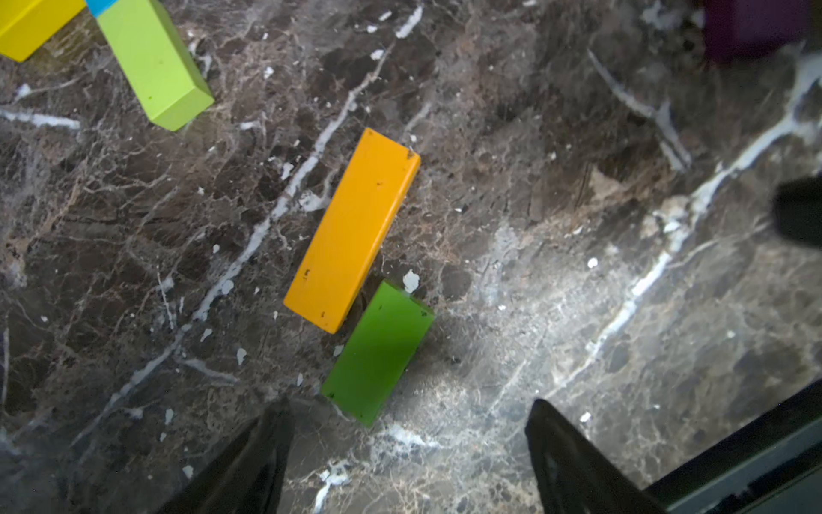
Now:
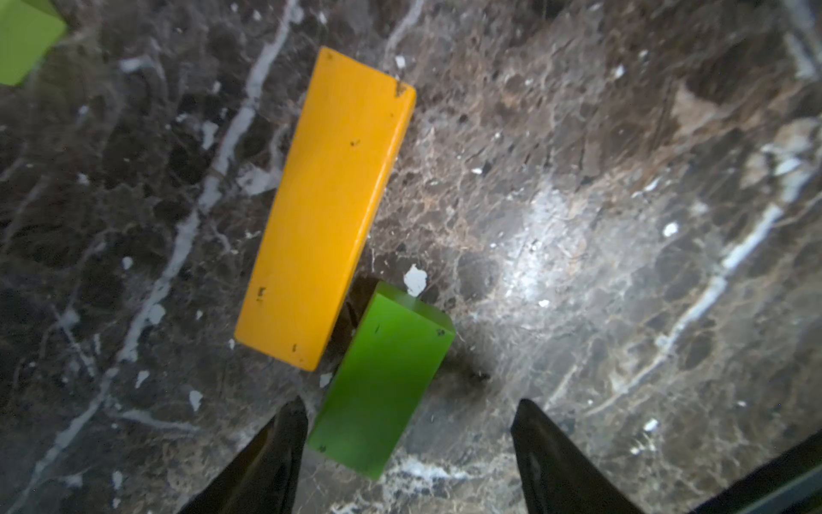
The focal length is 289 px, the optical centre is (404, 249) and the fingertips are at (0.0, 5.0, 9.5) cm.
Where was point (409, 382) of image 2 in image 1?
[399, 351]
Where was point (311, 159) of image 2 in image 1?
[350, 191]
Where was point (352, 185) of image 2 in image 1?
[375, 209]
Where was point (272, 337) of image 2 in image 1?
[308, 305]
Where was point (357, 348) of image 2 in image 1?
[364, 322]
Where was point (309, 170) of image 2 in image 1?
[348, 198]
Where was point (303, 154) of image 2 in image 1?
[346, 188]
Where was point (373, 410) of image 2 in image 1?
[372, 368]
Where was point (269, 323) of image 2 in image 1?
[307, 295]
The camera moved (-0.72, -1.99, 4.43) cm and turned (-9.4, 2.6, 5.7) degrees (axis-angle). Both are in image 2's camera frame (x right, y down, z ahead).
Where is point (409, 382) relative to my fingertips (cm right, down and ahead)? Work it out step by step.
In image 1: (399, 351)
Lens distortion: small
Corrected for the turn = (399, 351) rotated by (9.4, -2.6, -5.7) degrees = (394, 301)
Disparity in y = 301 - 382 = -81 px
Pixels from centre = 301 - 249 = 52 px
Depth = (focal length * move down - pixels from centre * move ahead) / disparity = (289 * (-1.99) - 52 * 4.43) / (-81) = (-575.11 - 230.36) / (-81) = -805.47 / (-81) = 9.9 cm
Right of the camera: about 0.2 cm
Down from the camera: about 4.3 cm
Offset = (right, down, depth) - fingertips = (0.2, 4.3, 9.9) - (0.0, 5.0, 9.5) = (0.2, -0.7, 0.4) cm
Between the fingers? maybe
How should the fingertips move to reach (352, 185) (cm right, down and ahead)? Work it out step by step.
In image 1: (375, 209)
Lens distortion: small
Corrected for the turn = (375, 209) rotated by (9.4, -2.6, -5.7) degrees = (354, 163)
Disparity in y = 163 - 185 = -22 px
Pixels from centre = 163 - 249 = -86 px
Depth = (focal length * move down - pixels from centre * move ahead) / disparity = (289 * (-1.99) - (-86) * 4.43) / (-22) = (-575.11 - (-380.98)) / (-22) = -194.13 / (-22) = 8.8 cm
Right of the camera: about -1.6 cm
Down from the camera: about -1.8 cm
Offset = (right, down, depth) - fingertips = (-1.6, -1.8, 8.8) - (0.0, 5.0, 9.5) = (-1.6, -6.8, -0.7) cm
Between the fingers? no
